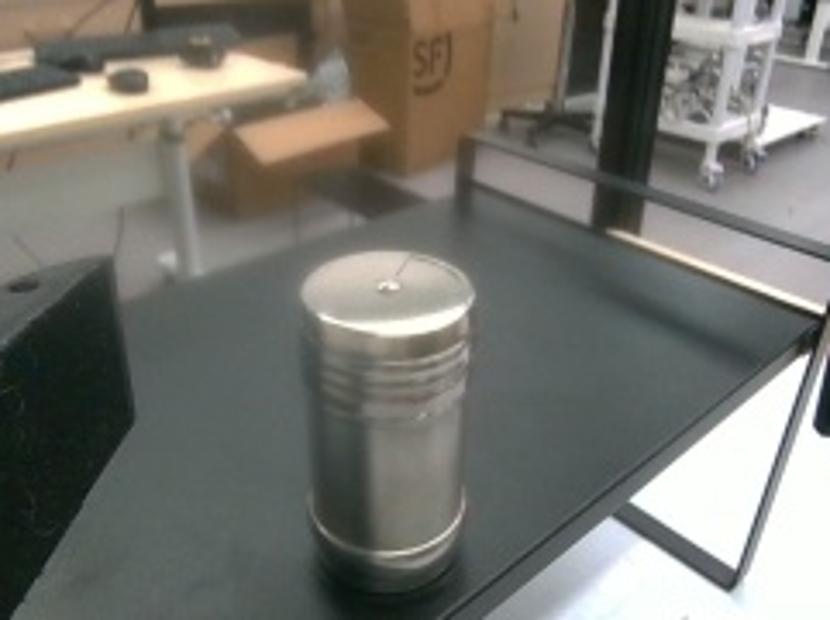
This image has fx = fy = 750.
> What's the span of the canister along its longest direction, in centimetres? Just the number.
8.7
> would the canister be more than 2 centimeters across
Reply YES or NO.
YES
